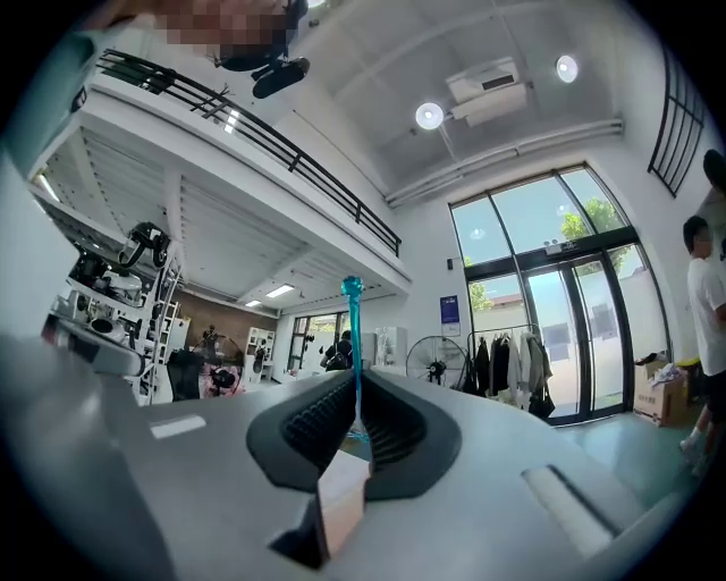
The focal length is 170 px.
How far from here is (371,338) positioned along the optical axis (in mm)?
2982

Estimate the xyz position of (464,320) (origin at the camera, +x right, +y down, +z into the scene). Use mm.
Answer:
(1592, 535, 2421)

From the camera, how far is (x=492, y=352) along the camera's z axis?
1.823 metres

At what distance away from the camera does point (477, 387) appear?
6.008ft

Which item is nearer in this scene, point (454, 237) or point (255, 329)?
point (454, 237)

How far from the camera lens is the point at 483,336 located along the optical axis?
215.8 centimetres

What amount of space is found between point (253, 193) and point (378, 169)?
3.283 meters

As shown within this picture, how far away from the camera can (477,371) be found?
1.881m

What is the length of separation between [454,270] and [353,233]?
75.64 inches

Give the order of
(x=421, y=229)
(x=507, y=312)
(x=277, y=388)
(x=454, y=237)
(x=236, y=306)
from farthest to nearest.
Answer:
(x=236, y=306) → (x=421, y=229) → (x=454, y=237) → (x=507, y=312) → (x=277, y=388)

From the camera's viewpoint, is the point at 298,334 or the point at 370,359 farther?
the point at 298,334

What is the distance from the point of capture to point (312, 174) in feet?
7.000

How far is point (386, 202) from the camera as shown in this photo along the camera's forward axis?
13.126 ft

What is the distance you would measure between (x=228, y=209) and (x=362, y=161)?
2865 millimetres

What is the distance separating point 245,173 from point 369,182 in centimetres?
301.2

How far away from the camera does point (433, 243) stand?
324.9 cm

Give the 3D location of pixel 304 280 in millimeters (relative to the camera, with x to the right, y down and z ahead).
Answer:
(-1312, -131, 3657)
